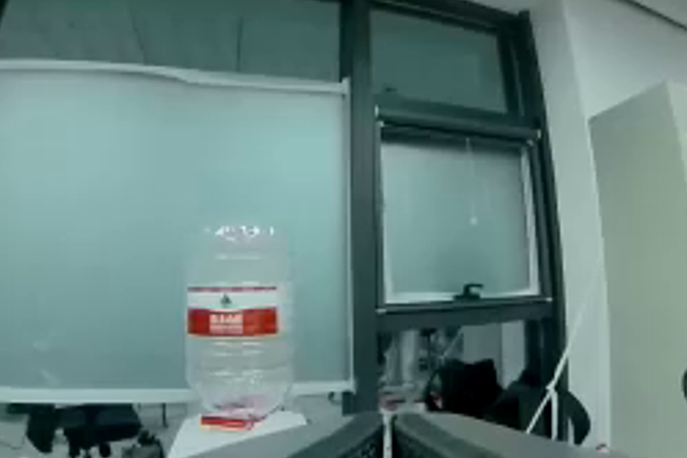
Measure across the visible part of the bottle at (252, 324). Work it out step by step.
Real span ~ 21.3 cm
Opposite edges: (186, 324), (291, 324)
Span in the image = 291 - 186 = 105 px
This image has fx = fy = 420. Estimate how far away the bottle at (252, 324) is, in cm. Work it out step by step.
Depth = focal length * real span / span in the image = 420 * 21.3 / 105 = 85.2 cm
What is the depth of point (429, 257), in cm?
164.1
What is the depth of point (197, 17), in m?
1.540
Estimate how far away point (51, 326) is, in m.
1.158
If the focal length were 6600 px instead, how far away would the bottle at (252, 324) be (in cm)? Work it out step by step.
Depth = focal length * real span / span in the image = 6600 * 21.3 / 105 = 1338.9 cm
